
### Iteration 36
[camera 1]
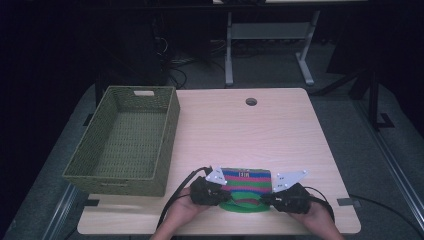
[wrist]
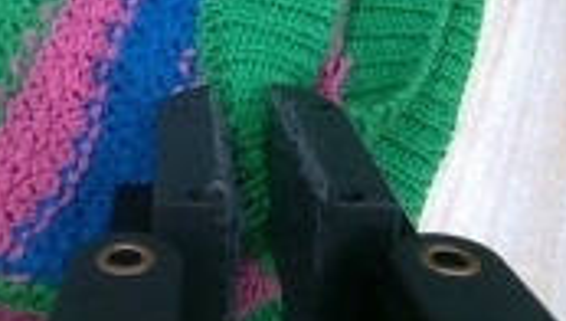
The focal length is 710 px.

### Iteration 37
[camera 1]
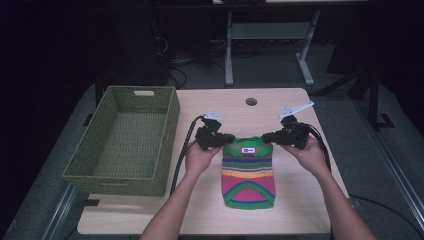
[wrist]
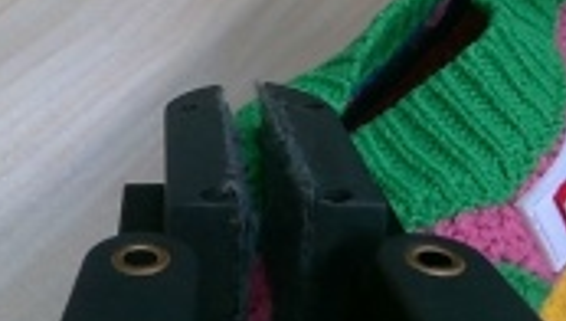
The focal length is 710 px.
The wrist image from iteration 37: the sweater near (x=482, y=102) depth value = 11.1 centimetres
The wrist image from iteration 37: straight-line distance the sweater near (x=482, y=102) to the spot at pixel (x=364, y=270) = 4.5 centimetres
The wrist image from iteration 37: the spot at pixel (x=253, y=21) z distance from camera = 24.2 centimetres
